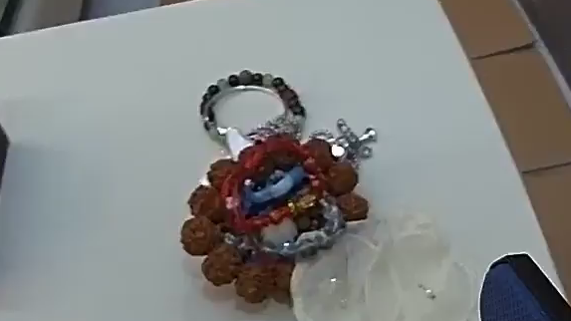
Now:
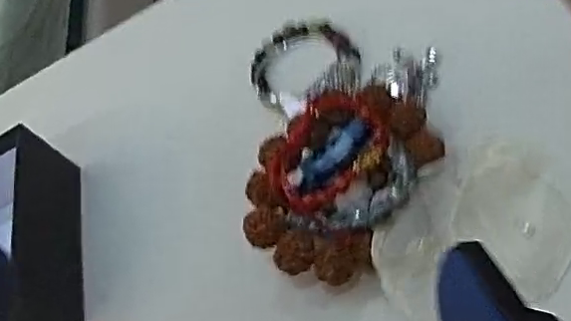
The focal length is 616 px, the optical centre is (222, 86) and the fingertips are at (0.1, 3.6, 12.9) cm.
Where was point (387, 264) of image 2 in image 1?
[302, 294]
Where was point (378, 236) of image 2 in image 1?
[300, 269]
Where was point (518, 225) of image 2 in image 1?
[422, 288]
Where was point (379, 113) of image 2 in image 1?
[322, 166]
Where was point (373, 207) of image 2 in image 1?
[300, 243]
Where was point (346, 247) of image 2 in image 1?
[269, 271]
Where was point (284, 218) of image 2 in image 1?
[220, 233]
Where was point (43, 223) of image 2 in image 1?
out of view
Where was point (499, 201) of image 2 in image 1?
[411, 265]
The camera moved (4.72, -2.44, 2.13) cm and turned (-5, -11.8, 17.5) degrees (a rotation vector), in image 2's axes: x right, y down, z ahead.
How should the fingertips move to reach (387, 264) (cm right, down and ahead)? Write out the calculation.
Same point in image 1: (302, 294)
Lens distortion: significant, but it mostly cancels in the depth
Without the rotation = (302, 294) rotated by (5, 11.8, -17.5) degrees = (485, 193)
Disparity in x = 485 - 387 = 98 px
Pixels from centre = 485 - 222 = 263 px
Depth = (focal length * move right - pixels from centre * move ahead) / disparity = (616 * 4.72 - 263 * 2.13) / 98 = (2907.52 - 560.19) / 98 = 2347.33 / 98 = 24.0 cm
Right of the camera ~ 6.8 cm
Down from the camera ~ 7.3 cm
From the fingertips = (right, down, depth) - fingertips = (6.8, 7.3, 24.0) - (0.1, 3.6, 12.9) = (6.7, 3.7, 11.1) cm
Between the fingers? no
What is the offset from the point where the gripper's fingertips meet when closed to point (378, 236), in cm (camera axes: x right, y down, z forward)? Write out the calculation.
Same point in image 1: (300, 269)
Lens distortion: small
Without the rotation = (300, 269) rotated by (5, 11.8, -17.5) degrees = (476, 169)
Disparity in x = 476 - 378 = 98 px
Pixels from centre = 476 - 222 = 254 px
Depth = (focal length * move right - pixels from centre * move ahead) / disparity = (616 * 4.72 - 254 * 2.13) / 98 = (2907.52 - 541.02) / 98 = 2366.5 / 98 = 24.1 cm
Right of the camera ~ 6.4 cm
Down from the camera ~ 6.2 cm
From the fingertips = (right, down, depth) - fingertips = (6.4, 6.2, 24.1) - (0.1, 3.6, 12.9) = (6.3, 2.6, 11.2) cm
Between the fingers? no
